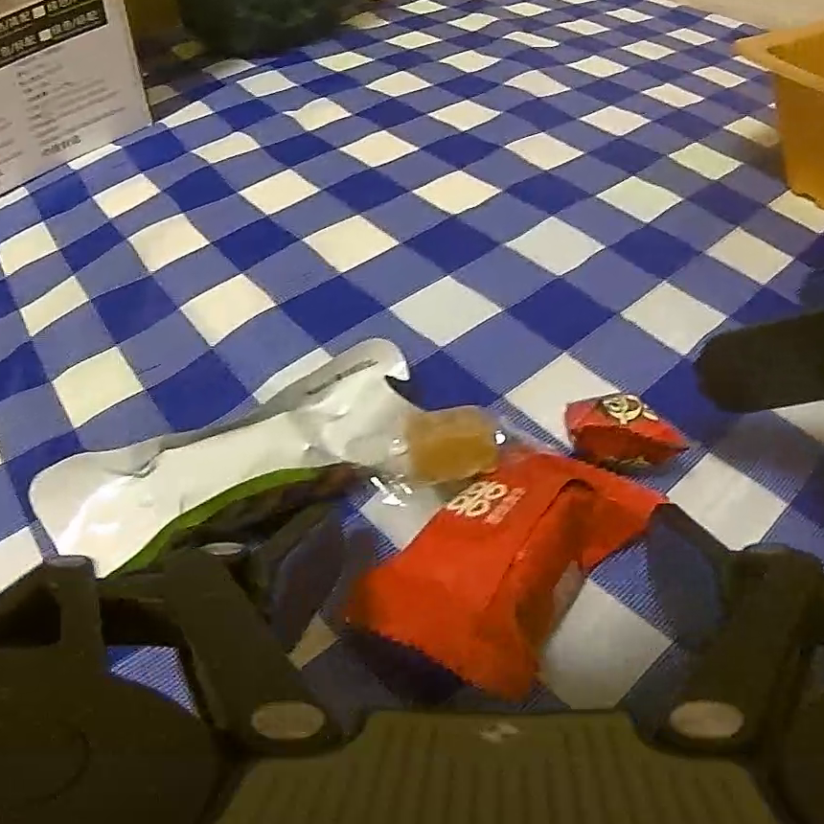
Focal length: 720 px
Prompt: How far into the scene is the red snack packet at column 614, row 429, counting from the camera?
[a] 36 cm
[b] 71 cm
[c] 18 cm
Response: c

Prompt: is the red snack packet at column 614, row 429 over 6 cm wide
[a] Yes
[b] No
Response: b

